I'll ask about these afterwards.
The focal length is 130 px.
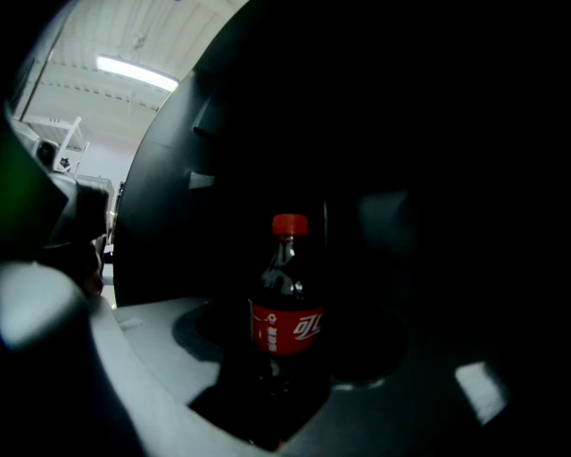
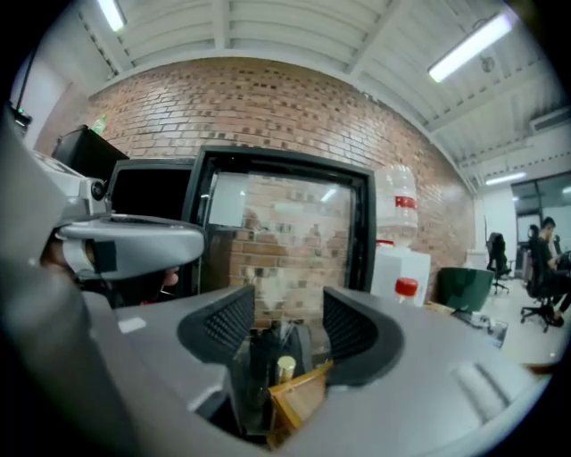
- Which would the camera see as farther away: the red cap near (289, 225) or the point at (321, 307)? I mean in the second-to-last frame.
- It would be the red cap near (289, 225).
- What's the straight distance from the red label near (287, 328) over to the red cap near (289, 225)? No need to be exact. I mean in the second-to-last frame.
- Somewhere around 0.07 metres.
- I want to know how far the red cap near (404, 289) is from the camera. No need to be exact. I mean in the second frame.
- That's 0.13 metres.
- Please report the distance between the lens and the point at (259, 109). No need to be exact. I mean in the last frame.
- Its depth is about 0.72 metres.
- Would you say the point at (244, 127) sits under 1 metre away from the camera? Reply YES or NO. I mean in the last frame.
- YES
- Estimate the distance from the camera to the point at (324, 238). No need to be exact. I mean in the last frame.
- That's 0.27 metres.
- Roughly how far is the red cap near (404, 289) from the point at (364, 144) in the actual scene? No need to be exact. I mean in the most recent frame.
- That's roughly 1.11 metres.
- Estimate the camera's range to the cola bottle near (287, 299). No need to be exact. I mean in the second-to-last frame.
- The cola bottle near (287, 299) sits about 0.07 metres away.
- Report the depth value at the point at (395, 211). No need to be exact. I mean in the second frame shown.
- Around 0.55 metres.
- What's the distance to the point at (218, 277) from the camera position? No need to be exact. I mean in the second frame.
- It's 0.23 metres away.
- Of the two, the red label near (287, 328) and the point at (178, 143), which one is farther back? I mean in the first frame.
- The point at (178, 143) is more distant.
